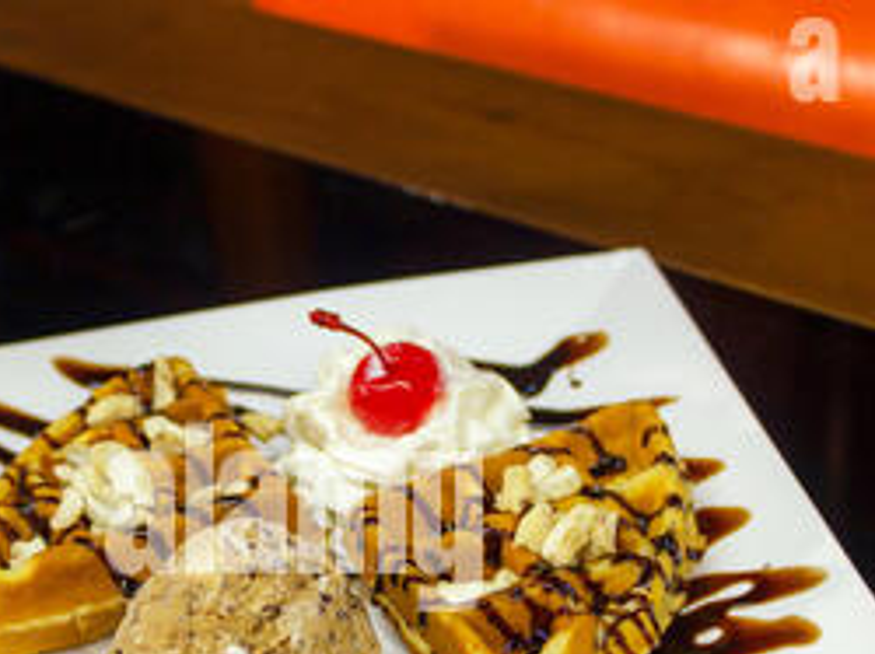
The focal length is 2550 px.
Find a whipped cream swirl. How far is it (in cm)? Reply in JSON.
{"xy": [393, 456], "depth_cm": 69.4}
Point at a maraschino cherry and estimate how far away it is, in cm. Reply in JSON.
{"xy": [390, 382], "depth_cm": 69.1}
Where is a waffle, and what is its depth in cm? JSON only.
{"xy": [537, 571], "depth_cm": 64.3}
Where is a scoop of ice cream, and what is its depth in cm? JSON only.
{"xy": [236, 645], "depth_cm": 60.4}
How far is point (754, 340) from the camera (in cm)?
75.8
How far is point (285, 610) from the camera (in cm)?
61.0
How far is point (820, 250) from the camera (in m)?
0.799
